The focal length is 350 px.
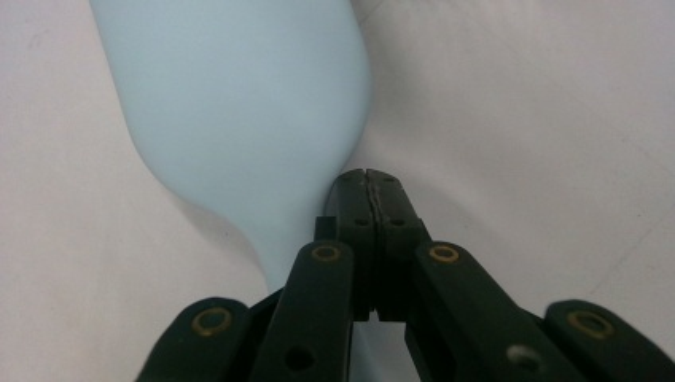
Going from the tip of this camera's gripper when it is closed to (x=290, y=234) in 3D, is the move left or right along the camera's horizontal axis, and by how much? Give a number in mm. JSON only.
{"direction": "left", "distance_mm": 20}

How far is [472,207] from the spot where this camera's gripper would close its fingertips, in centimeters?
3.8

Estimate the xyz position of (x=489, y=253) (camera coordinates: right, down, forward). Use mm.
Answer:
(52, 21, 117)

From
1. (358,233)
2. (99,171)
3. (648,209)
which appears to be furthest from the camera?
(99,171)

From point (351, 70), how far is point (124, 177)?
4.02 inches

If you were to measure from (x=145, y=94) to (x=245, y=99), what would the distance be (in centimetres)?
2.5

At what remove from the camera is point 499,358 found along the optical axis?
45 mm

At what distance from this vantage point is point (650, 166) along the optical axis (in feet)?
0.375

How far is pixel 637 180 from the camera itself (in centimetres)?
11.4

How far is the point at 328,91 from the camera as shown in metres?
0.078

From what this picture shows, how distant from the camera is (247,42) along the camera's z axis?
0.239 ft

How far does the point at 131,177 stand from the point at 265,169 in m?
0.083

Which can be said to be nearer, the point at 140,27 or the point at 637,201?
the point at 140,27

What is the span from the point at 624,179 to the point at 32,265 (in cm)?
21.7

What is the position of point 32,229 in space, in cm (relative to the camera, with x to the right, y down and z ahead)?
(-11.8, 1.5, 13.4)

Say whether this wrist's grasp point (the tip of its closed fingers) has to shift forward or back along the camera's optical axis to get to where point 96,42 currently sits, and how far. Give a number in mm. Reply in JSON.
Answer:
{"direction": "forward", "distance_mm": 27}

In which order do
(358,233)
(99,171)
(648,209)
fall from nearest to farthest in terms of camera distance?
1. (358,233)
2. (648,209)
3. (99,171)

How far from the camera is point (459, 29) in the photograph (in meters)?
0.125

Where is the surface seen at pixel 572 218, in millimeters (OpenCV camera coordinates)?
(79, 9, 115)

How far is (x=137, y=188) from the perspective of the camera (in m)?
0.131

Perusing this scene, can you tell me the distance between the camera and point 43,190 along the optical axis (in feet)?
0.443

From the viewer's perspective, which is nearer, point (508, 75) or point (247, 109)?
point (247, 109)

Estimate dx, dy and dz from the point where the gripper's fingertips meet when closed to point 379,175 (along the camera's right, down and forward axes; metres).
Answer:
(0.006, -0.012, 0.006)

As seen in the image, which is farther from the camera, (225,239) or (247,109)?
(225,239)

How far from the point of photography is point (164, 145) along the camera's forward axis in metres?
0.076

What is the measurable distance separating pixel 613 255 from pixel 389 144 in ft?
0.270
